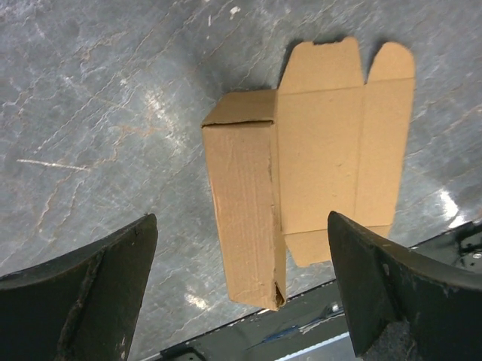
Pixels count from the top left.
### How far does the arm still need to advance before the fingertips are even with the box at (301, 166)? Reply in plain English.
About 0.140 m along the axis.

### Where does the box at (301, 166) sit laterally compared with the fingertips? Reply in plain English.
Estimate: 0.064 m right.

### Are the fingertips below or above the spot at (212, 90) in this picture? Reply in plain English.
In the picture, the fingertips are below the spot at (212, 90).

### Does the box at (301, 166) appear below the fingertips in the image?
No.

